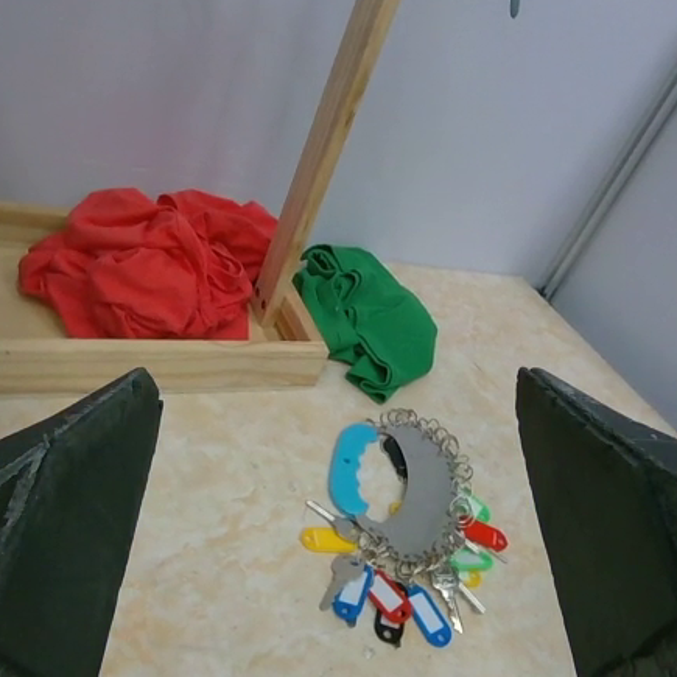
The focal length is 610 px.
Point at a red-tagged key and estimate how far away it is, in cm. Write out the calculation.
Position in the image: (386, 595)
Edges: (372, 582), (408, 618)
Size in pixels = sqrt((408 - 372)^2 + (618 - 582)^2) = 51 px
Physical size ≈ 3.7 cm
Distance = focal length * physical size / size in pixels = 610 * 3.7 / 51 = 44.3 cm
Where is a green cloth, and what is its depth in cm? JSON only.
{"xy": [377, 327], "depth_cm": 73.5}
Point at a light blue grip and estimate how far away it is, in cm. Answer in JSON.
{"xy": [355, 436], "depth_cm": 60.1}
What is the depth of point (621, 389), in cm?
87.7
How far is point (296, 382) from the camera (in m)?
0.626
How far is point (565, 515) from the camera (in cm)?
11.5
